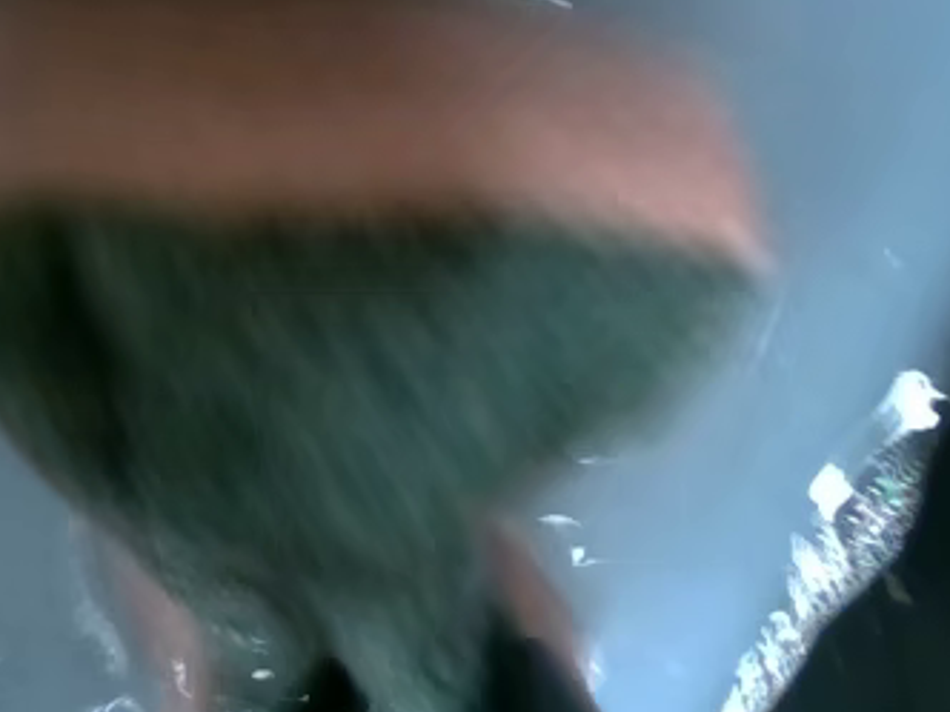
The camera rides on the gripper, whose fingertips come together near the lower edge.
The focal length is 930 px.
What's the depth to the sponge at (321, 324) in centimetres? Just the number.
7.5

How far is the sponge at (321, 324) from the tool's pointing line, up or down, in the wrist camera image in centimetres? Just the number. Use signs: + is up.
4.1

How much do the fingers need to go left or right to get in line with the sponge at (321, 324) in centimetres? Just the number. Use signs: + is right.
-0.8

